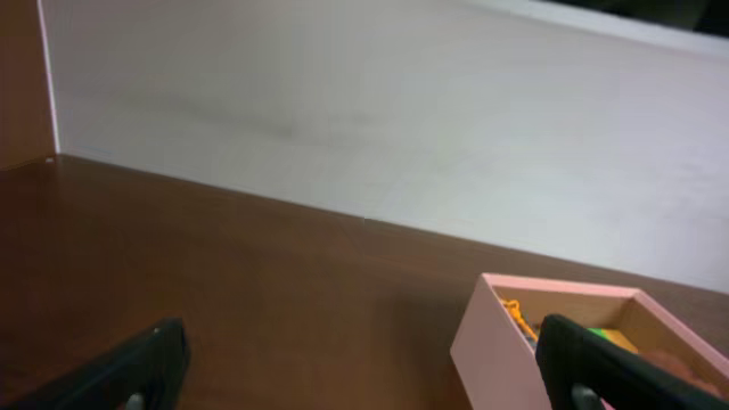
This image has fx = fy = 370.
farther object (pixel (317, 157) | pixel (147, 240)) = pixel (317, 157)
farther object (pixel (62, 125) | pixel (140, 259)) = pixel (62, 125)
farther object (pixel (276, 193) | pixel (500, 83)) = pixel (276, 193)
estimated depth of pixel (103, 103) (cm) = 61.7
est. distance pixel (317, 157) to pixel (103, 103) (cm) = 37.2
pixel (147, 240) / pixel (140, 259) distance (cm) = 4.2
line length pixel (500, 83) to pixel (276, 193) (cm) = 41.2
